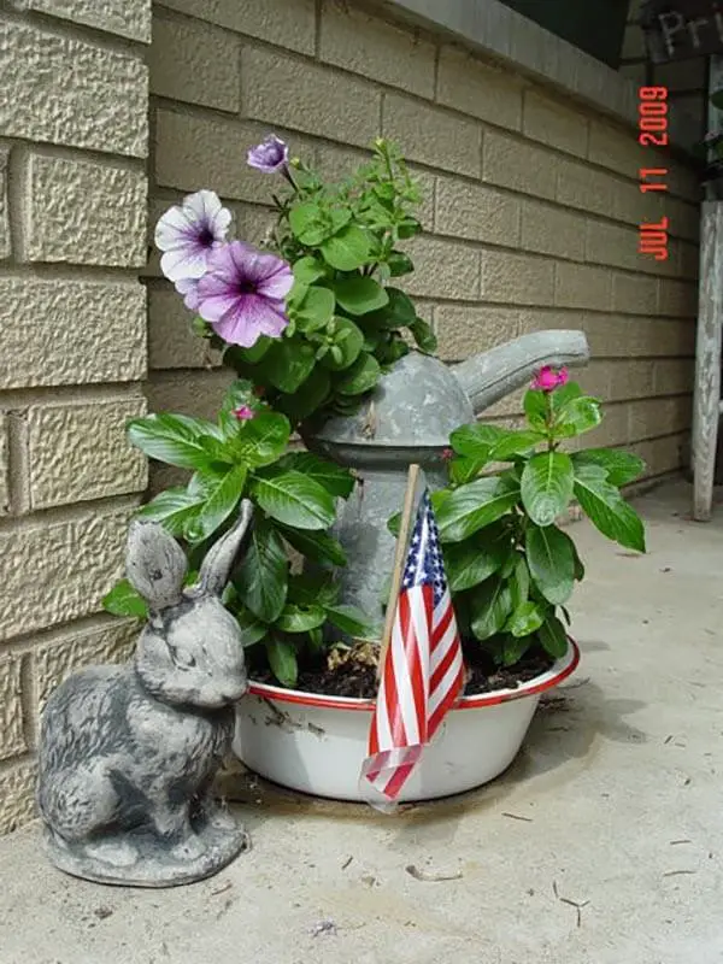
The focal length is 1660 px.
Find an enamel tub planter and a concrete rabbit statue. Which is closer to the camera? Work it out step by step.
Enamel tub planter: at (342, 735), depth ≈ 149.8 cm
Concrete rabbit statue: at (150, 732), depth ≈ 135.6 cm
Compare the depths: 135.6 < 149.8
Closer to the camera: concrete rabbit statue
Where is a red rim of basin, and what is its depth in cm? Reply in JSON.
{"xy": [465, 704], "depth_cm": 149.2}
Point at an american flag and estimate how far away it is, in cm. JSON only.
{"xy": [415, 665], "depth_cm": 143.0}
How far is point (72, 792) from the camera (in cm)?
136.6
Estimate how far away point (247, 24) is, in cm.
186.3
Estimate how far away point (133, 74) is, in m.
1.509
